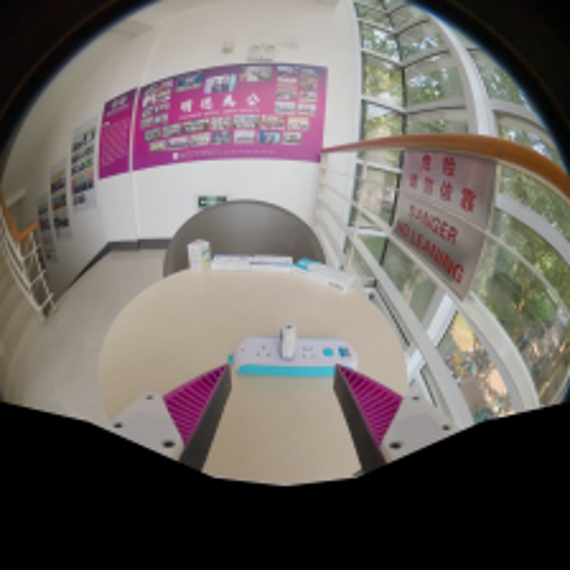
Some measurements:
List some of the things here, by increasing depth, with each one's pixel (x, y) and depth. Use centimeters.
1. white plug adapter: [288, 334]; 30.2 cm
2. white power strip: [258, 354]; 32.1 cm
3. small white box: [199, 253]; 54.8 cm
4. small white box: [326, 276]; 55.5 cm
5. small white box: [222, 260]; 59.8 cm
6. small white box: [263, 263]; 60.3 cm
7. gray chair: [230, 227]; 116.6 cm
8. green exit sign: [204, 202]; 223.5 cm

